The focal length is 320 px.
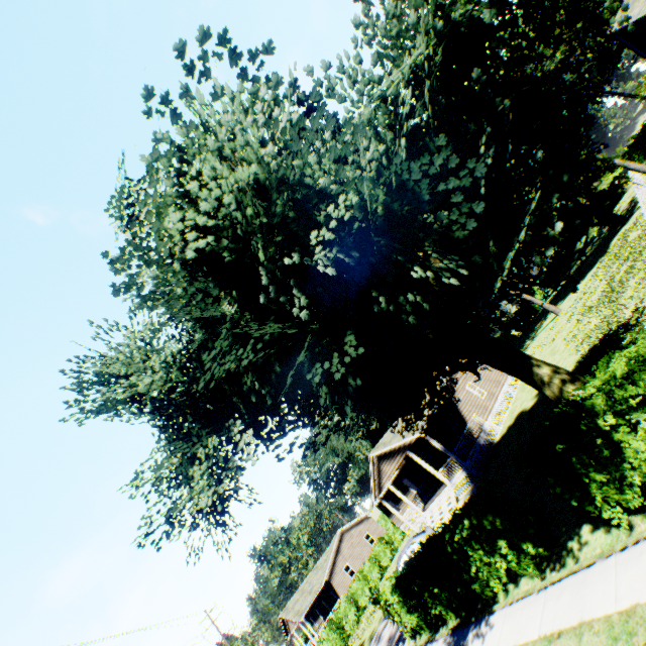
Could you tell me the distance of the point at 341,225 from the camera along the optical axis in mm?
4750

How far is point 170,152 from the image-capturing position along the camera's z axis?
4465 millimetres

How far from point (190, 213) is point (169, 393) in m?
5.59

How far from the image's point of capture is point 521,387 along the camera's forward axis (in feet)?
88.7

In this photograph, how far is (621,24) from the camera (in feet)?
16.1

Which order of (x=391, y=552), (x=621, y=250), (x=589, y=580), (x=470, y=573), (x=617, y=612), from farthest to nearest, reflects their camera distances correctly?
(x=391, y=552) → (x=621, y=250) → (x=470, y=573) → (x=589, y=580) → (x=617, y=612)

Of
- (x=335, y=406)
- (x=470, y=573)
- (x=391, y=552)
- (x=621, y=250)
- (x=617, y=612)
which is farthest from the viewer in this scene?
(x=335, y=406)

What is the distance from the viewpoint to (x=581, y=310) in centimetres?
2344

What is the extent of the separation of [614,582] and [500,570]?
12.4 ft

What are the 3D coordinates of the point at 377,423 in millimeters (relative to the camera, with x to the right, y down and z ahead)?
(8772, 16315, 52469)

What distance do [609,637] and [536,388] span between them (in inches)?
182

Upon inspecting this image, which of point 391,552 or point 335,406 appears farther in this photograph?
point 335,406

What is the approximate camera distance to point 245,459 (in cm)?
634

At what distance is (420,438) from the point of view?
2950cm

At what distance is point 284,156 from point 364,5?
110 inches

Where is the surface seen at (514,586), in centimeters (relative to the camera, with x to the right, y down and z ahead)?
(537, 741, 907)

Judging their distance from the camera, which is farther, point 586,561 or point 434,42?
point 586,561

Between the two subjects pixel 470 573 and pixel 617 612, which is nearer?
pixel 617 612

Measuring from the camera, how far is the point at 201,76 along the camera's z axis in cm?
703

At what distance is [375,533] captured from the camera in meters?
46.2

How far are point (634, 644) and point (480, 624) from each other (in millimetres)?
5911

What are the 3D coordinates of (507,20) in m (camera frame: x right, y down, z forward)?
(2.74, -4.49, 4.80)

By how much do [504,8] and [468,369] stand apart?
32.0 feet
